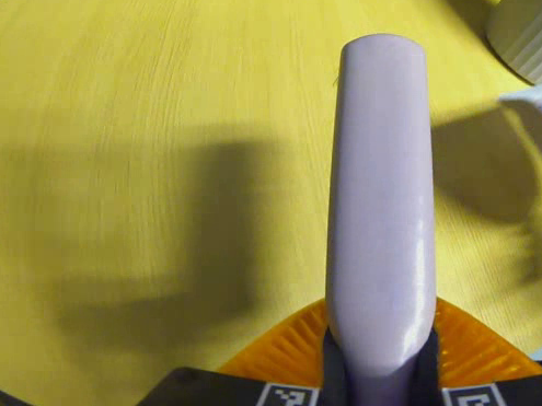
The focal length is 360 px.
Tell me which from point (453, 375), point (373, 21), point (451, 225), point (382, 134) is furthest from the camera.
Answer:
point (373, 21)

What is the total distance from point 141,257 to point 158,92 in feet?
0.55

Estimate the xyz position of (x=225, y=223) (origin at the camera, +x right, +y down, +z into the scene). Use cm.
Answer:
(-3.6, 1.9, 27.3)

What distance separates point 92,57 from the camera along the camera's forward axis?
1.021 ft

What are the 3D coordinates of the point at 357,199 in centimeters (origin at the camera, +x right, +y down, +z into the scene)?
(2.8, -0.1, 11.2)

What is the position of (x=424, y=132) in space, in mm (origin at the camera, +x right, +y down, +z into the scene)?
(54, -28, 114)

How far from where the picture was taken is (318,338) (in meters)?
0.11

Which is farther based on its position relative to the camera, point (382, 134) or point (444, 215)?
point (444, 215)

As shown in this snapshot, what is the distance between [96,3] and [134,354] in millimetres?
425

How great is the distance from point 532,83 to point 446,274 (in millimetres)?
376

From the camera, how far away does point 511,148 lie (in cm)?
33.8

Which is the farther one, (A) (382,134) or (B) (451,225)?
(B) (451,225)

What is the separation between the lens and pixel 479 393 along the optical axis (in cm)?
6.5

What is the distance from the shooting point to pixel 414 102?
0.12m

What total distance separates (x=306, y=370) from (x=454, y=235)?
0.25 m

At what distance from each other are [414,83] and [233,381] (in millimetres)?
130

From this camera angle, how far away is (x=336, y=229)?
4.49 inches

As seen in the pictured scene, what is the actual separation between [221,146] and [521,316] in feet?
1.10

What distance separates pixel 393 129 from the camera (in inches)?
4.44

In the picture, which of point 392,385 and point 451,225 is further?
point 451,225

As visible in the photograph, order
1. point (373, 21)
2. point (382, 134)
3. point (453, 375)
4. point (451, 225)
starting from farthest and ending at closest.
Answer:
1. point (373, 21)
2. point (451, 225)
3. point (382, 134)
4. point (453, 375)

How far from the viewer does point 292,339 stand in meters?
0.12

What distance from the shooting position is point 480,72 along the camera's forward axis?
382 millimetres
